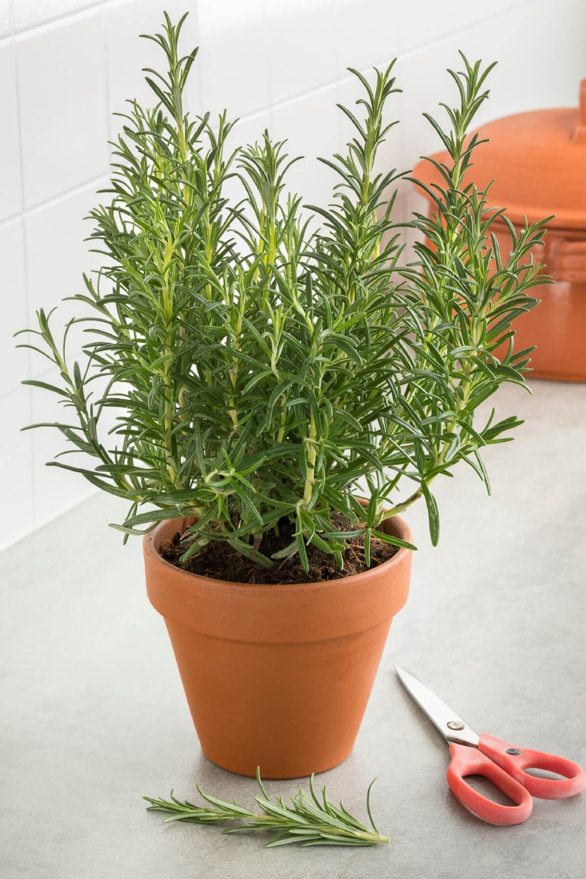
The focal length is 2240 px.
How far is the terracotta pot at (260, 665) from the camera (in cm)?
120.9
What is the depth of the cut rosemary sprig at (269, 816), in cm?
119.6
